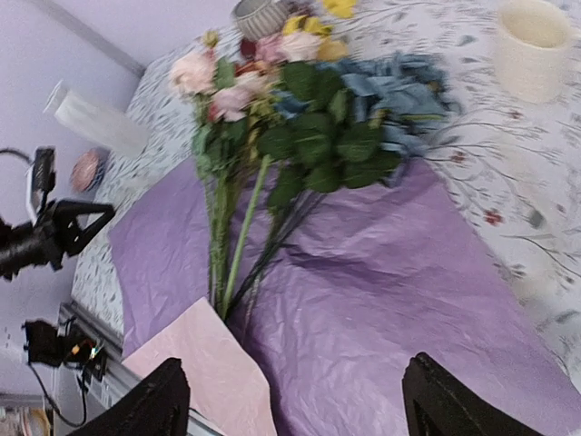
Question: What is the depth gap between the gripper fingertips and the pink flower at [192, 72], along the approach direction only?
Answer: 335 mm

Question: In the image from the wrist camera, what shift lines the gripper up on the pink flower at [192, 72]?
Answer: 126 mm to the left, 103 mm up

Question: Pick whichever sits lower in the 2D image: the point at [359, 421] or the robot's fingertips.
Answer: The point at [359, 421]

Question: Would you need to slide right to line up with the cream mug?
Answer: Yes

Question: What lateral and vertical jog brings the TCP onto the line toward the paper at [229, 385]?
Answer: 77 mm to the left, 242 mm down

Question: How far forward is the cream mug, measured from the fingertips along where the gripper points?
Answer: 203 mm

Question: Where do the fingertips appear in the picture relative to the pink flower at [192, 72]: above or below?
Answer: Below

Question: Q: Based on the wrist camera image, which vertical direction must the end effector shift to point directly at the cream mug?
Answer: Up

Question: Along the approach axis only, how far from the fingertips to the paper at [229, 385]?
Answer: 153 mm

